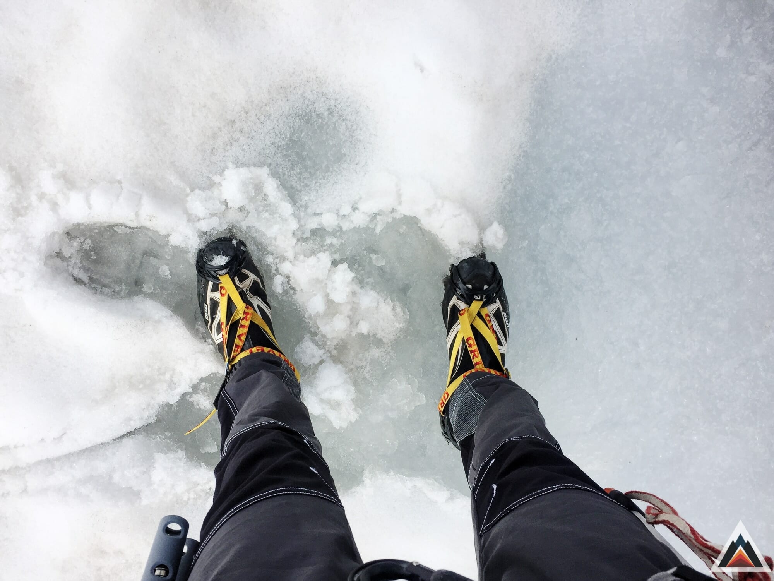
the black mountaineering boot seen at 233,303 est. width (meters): 0.113
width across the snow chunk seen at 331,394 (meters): 0.085
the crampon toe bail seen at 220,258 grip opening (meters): 0.093
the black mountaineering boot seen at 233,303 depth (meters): 0.893
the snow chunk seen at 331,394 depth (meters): 0.911
